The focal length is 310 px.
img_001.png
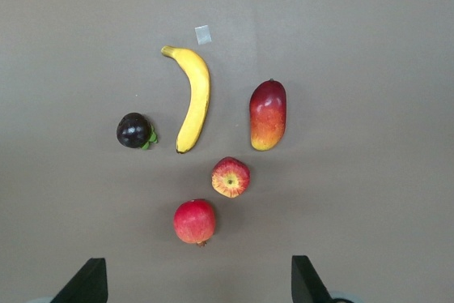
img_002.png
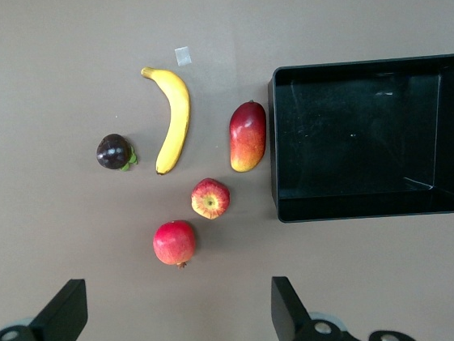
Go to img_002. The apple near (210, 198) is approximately 7 centimetres in width.
